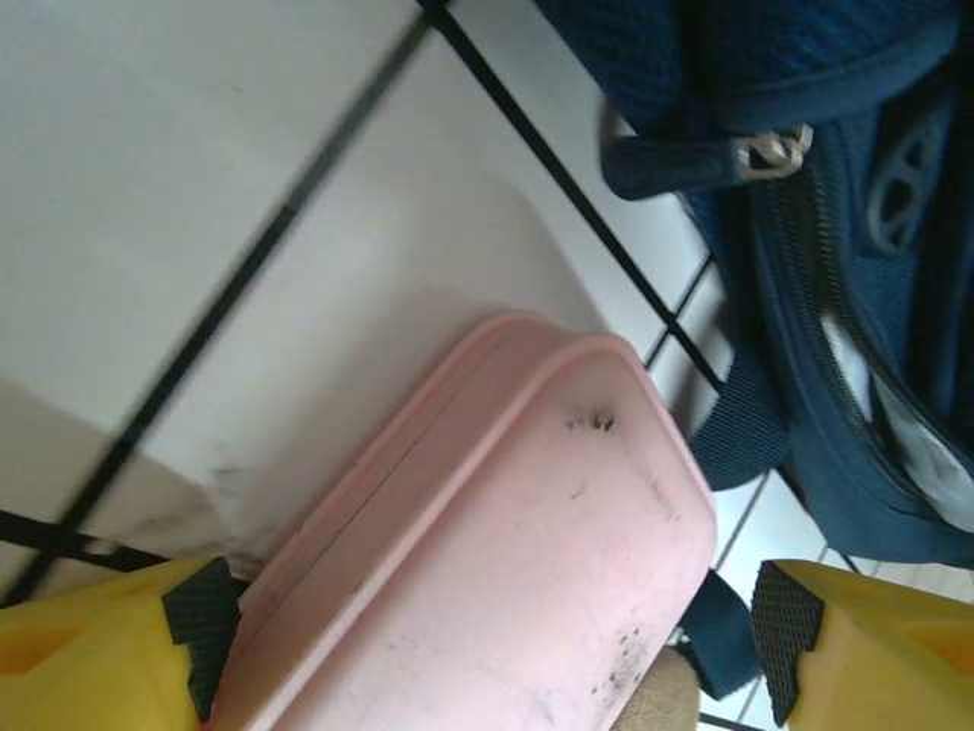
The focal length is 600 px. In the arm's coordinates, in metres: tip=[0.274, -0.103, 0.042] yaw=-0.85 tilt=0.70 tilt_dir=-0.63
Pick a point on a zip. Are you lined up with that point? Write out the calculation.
Zip: at (822, 351)
Going straight down, the gripper lands at: (467, 568)
Offset right in the picture ≈ 0.100 m
Offset up in the picture ≈ 0.021 m
Picture right, in the arm's axes = (cos(yaw), sin(yaw)) = (cos(-0.85), sin(-0.85)) = (0.660, -0.751)
Picture up, in the arm's axes = (-sin(yaw), cos(yaw)) = (0.751, 0.660)
Move = offset right · picture right + offset up · picture up = 0.100 · (0.660, -0.751) + 0.021 · (0.751, 0.660) = (0.082, -0.061) m
Goal = tip + move = (0.274, -0.103) + (0.082, -0.061) = (0.356, -0.164) m
Distance to move = √(0.082² + (-0.061)²) = 0.102 m
Lined up (within 0.02 m)? 0.102 ≥ 0.02, so no
